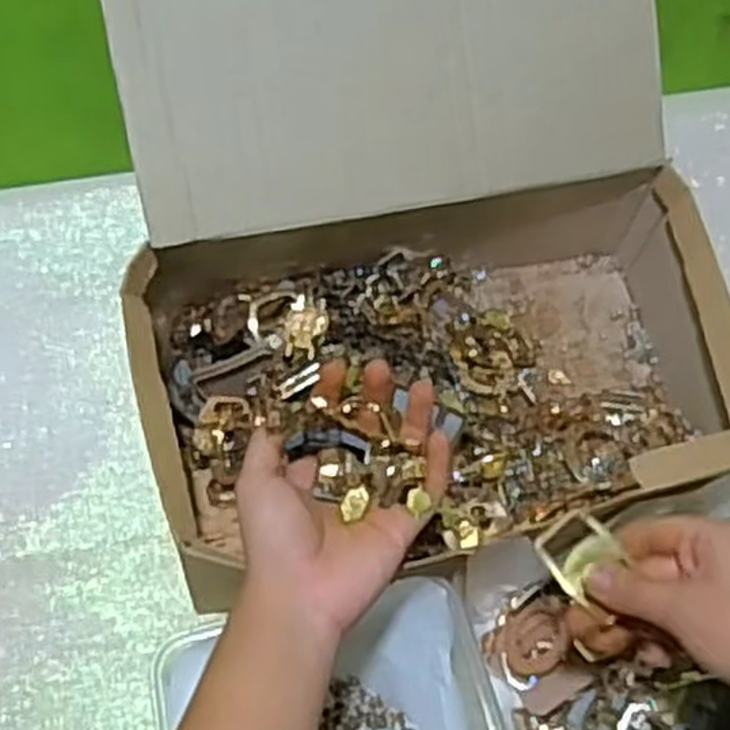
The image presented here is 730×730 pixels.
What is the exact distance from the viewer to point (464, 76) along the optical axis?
58.0 cm

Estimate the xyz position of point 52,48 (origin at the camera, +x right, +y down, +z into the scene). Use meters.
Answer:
(-0.191, -0.194, 0.610)

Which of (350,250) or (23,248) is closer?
(350,250)

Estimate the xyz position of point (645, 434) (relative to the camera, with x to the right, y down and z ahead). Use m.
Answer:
(0.174, 0.043, 0.608)

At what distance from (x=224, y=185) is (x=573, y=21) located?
22.7 cm

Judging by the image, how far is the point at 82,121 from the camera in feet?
2.159

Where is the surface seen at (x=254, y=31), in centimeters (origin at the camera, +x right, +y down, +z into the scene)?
(-6.2, -18.8, 56.0)

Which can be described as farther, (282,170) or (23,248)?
(23,248)

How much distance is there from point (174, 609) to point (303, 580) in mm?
170

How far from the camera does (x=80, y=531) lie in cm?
59.7

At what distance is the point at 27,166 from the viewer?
0.690 m

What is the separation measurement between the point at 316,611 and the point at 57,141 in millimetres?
399

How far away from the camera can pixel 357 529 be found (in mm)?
468

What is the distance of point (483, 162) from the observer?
59.0 cm

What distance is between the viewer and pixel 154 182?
556mm

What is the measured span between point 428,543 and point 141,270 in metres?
0.223

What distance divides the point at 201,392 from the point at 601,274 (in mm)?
290

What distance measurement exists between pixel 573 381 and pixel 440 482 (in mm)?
203

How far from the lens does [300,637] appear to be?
0.424 meters

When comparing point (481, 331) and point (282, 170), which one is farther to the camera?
point (481, 331)

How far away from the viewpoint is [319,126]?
57.4cm
